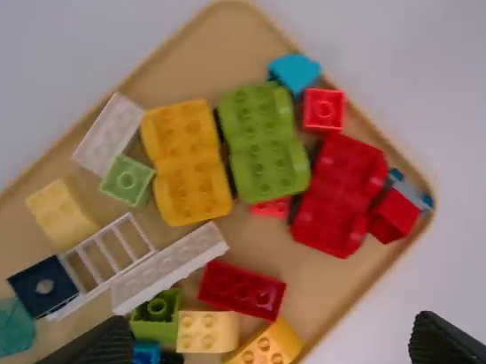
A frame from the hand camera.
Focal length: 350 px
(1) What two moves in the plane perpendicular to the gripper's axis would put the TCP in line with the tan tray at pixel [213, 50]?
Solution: 5.0 cm to the left / 6.4 cm up
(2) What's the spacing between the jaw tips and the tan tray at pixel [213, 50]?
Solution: approx 27.4 cm
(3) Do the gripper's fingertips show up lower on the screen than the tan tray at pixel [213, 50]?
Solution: yes
